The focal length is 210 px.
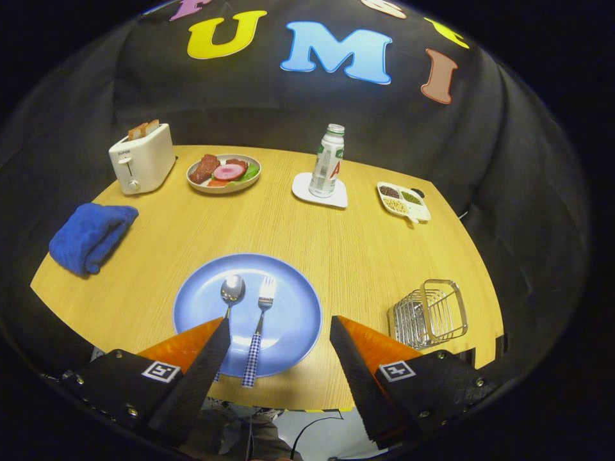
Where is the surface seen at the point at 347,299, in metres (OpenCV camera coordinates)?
(0.066, 0.124, 0.313)

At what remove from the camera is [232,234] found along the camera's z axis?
371 mm

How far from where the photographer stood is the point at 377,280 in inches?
13.81

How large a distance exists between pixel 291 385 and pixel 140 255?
1.167ft

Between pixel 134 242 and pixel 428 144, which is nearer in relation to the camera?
pixel 134 242

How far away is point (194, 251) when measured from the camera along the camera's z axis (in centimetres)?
32.7

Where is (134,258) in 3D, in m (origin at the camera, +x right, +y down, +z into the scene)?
(-0.315, 0.056, 0.287)

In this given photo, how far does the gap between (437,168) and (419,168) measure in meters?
0.08

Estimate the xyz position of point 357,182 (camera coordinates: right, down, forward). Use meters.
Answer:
(0.149, -0.160, 0.590)

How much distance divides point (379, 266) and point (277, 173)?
38.3cm

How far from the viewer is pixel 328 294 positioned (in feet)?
1.03

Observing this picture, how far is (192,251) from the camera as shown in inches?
12.84

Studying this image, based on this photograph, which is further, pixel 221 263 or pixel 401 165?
pixel 401 165

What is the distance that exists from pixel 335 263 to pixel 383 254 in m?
0.11

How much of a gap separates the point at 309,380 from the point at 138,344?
253 millimetres

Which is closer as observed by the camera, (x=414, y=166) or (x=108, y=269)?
(x=108, y=269)

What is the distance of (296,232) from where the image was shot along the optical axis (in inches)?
15.83

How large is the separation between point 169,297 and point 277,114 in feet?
2.14

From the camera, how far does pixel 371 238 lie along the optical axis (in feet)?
1.40

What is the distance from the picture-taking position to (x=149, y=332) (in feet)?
0.67

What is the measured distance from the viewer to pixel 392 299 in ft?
1.06
